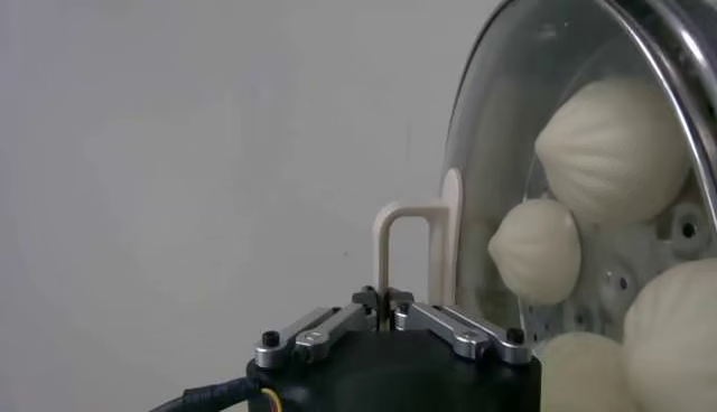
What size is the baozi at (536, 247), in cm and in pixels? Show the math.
Actual size ≈ 7.1 cm
Endpoints: (516, 207), (562, 299)
Size in pixels = sqrt((562 - 516)^2 + (299 - 207)^2) = 103 px
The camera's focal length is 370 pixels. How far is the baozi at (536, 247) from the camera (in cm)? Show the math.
Depth = focal length * actual size / size in pixels = 370 * 7.1 / 103 = 25.5 cm
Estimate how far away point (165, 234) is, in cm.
53.3
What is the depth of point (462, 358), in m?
0.151
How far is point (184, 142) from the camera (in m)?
0.515
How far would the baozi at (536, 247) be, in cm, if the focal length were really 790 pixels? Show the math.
Depth = focal length * actual size / size in pixels = 790 * 7.1 / 103 = 54.5 cm
